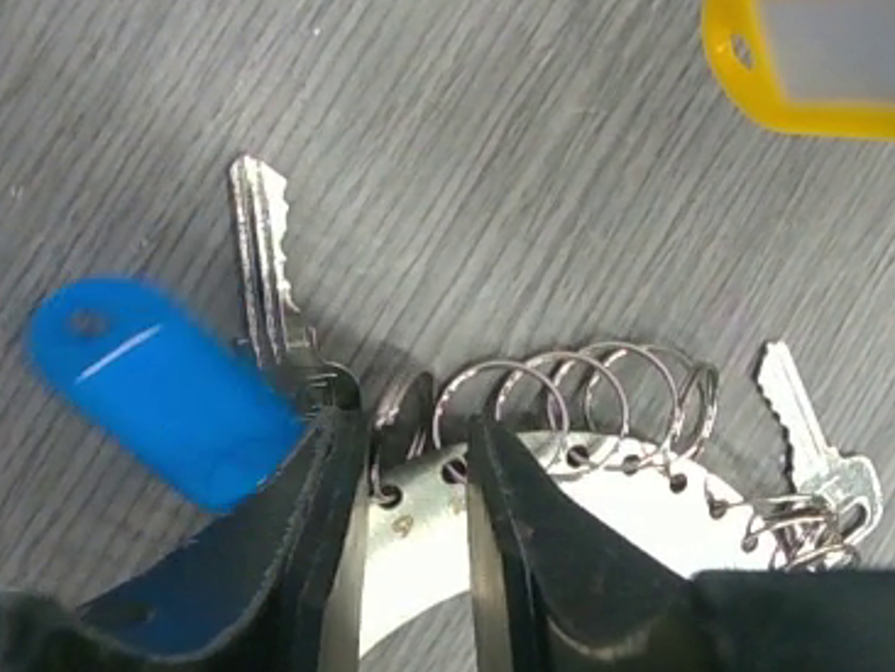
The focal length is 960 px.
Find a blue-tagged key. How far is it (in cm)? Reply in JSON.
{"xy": [121, 350], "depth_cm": 13.3}
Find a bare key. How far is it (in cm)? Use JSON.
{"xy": [842, 480], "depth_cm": 19.9}
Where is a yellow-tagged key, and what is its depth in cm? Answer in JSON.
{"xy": [886, 40], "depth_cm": 9.9}
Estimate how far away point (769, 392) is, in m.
0.187
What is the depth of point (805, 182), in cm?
18.0
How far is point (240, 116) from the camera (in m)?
0.143
